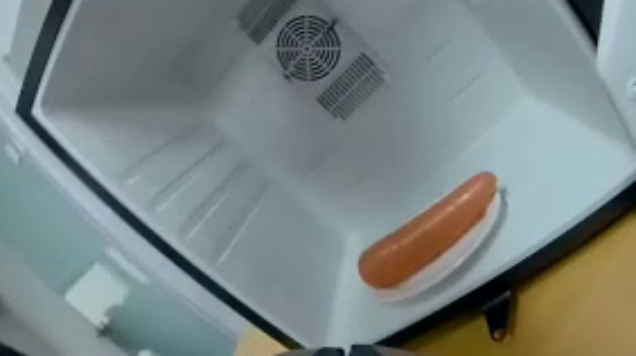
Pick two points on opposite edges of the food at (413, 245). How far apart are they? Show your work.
True span ≈ 16.7 cm
Edges: (363, 281), (497, 188)
Span in pixels = √((497 − 363)² + (281 − 188)²) = 163 px
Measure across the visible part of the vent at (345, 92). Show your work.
True span ≈ 8.2 cm
Edges: (328, 111), (372, 66)
Span in pixels = √((372 − 328)² + (111 − 66)²) = 63 px
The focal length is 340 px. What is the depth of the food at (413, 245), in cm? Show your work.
Depth = focal length × true span ÷ span in pixels = 340 × 16.7 ÷ 163 = 34.8 cm
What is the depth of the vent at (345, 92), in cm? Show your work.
Depth = focal length × true span ÷ span in pixels = 340 × 8.2 ÷ 63 = 44.3 cm
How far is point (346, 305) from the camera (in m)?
0.404
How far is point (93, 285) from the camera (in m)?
1.319
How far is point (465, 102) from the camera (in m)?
0.421
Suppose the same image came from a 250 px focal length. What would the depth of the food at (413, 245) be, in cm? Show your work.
Depth = focal length × true span ÷ span in pixels = 250 × 16.7 ÷ 163 = 25.6 cm
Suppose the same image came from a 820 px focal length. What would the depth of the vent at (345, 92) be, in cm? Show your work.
Depth = focal length × true span ÷ span in pixels = 820 × 8.2 ÷ 63 = 106.7 cm
